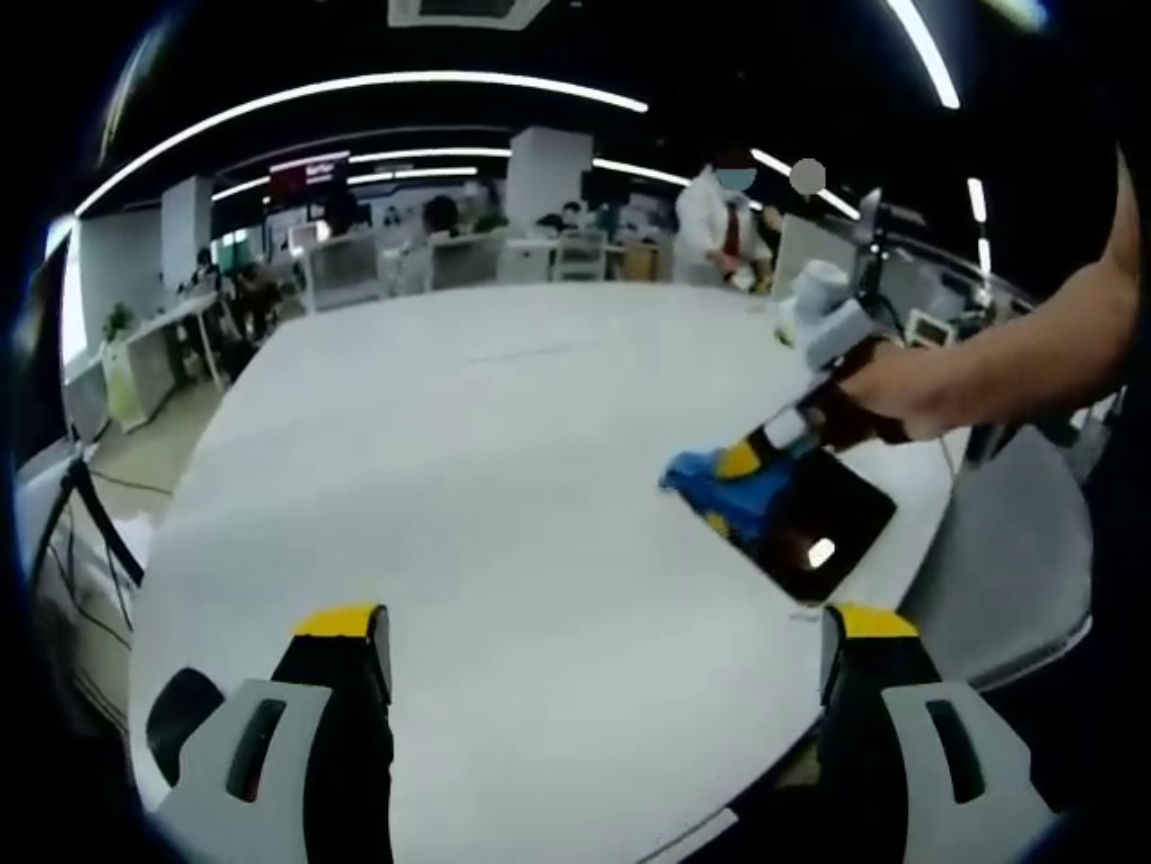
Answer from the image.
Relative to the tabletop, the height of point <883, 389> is 14.8 centimetres.
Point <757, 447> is 6.7 centimetres above the tabletop.
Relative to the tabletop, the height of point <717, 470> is 3.5 centimetres.
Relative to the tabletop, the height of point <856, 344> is 16.8 centimetres.
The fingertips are 10.7 centimetres off the tabletop.
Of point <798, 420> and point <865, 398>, point <865, 398> is higher.
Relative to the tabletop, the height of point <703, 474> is 2.9 centimetres.
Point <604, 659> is 0.0 centimetres above the tabletop.
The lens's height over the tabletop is 21.6 centimetres.
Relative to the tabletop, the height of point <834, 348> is 16.0 centimetres.
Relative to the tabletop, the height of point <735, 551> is 0.0 centimetres.
